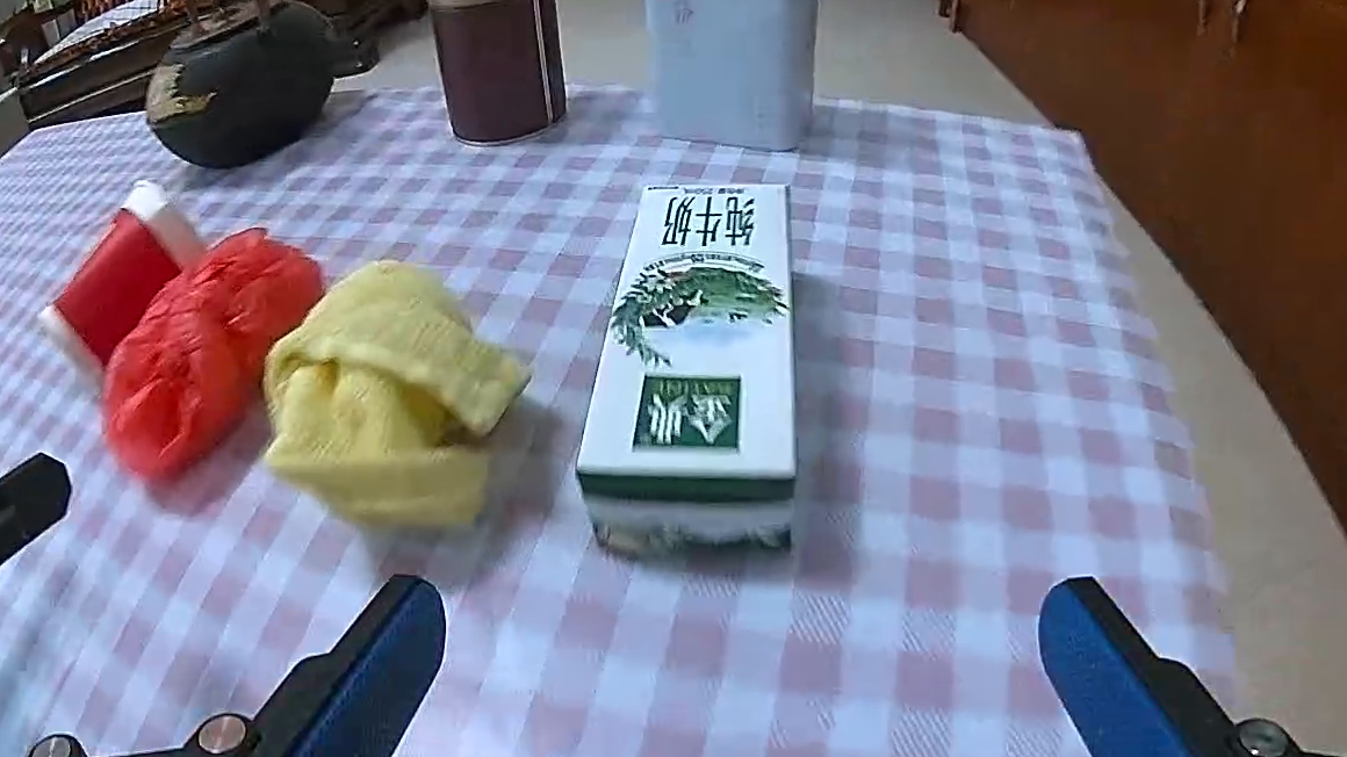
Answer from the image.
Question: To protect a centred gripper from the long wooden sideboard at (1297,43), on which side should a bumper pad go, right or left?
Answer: Right.

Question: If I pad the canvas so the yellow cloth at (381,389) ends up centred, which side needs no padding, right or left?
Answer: Right.

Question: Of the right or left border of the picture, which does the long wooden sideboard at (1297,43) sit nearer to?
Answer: Right.

